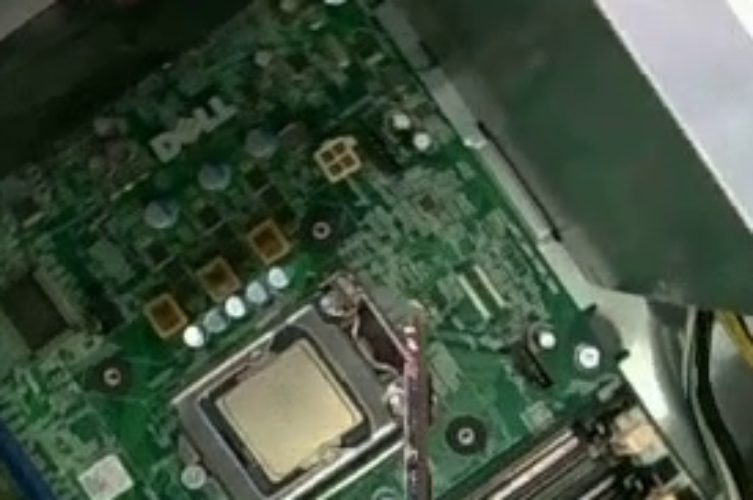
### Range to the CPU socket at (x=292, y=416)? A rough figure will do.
13 in

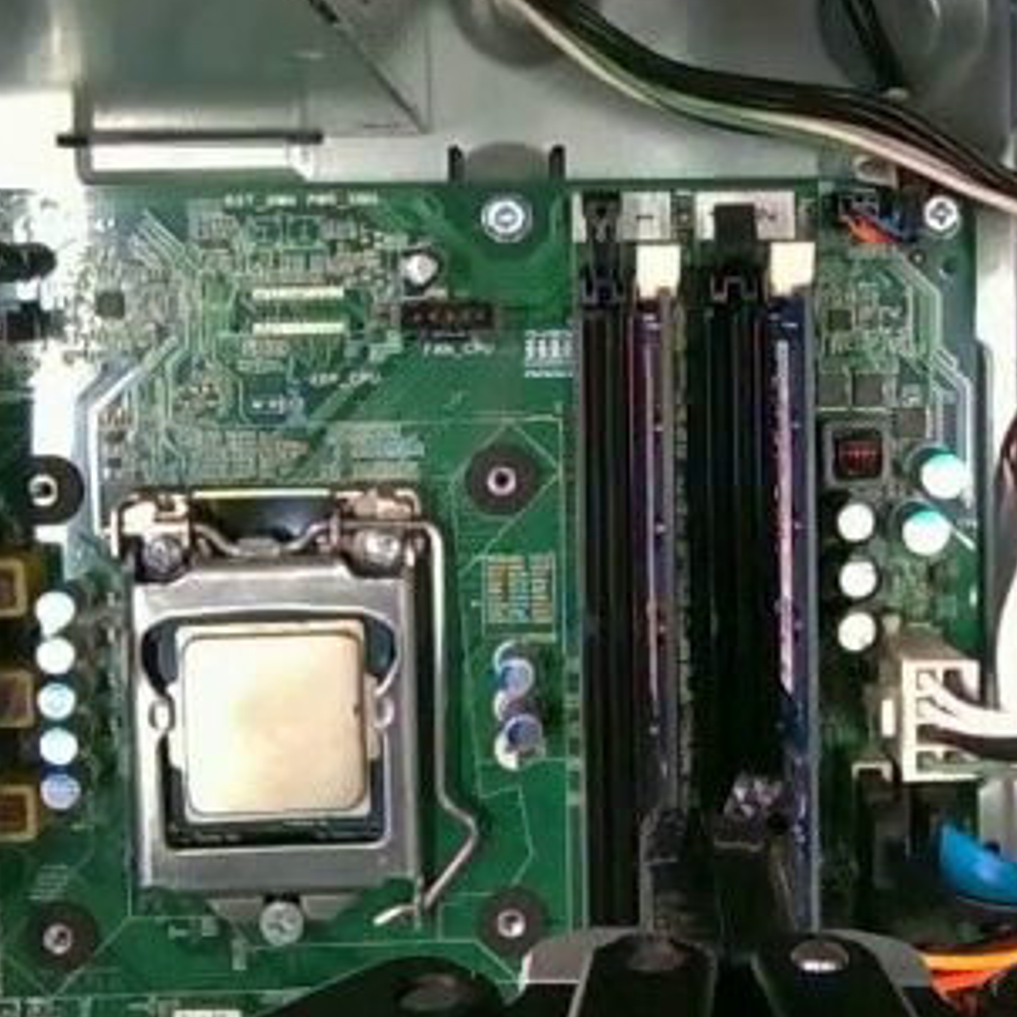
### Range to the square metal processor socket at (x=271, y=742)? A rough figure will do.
9 in

